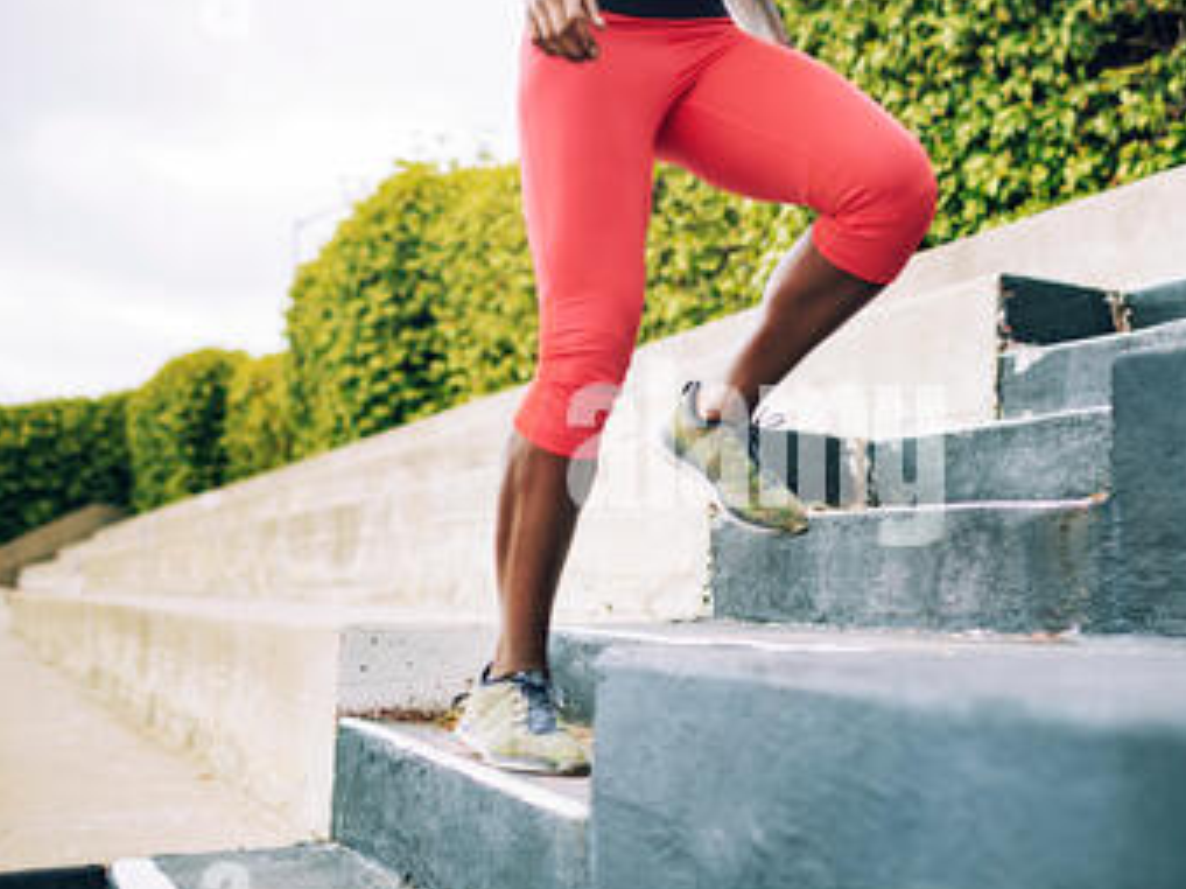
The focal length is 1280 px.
**Determine whether the pink capri leggings located at 708,134 or the spot at 883,460 is closer to the camera. Tell me briefly.**
Closer: the pink capri leggings located at 708,134

**Measure the straight-line distance from the pink capri leggings located at 708,134 to the spot at 764,166. Tell me briefly.**
Somewhere around 0.3 ft.

**How far is the spot at 1170,414 from where the picture was taken? Tell me briefly.**
The camera is 4.7 ft from the spot at 1170,414.

**Work out how far the spot at 1033,726 is from the camera's viewpoint. Tell me briefly.**
That's 3.1 ft.

**What's the camera depth reading for the spot at 764,166? Tell me briefly.**
Estimated at 5.8 ft.

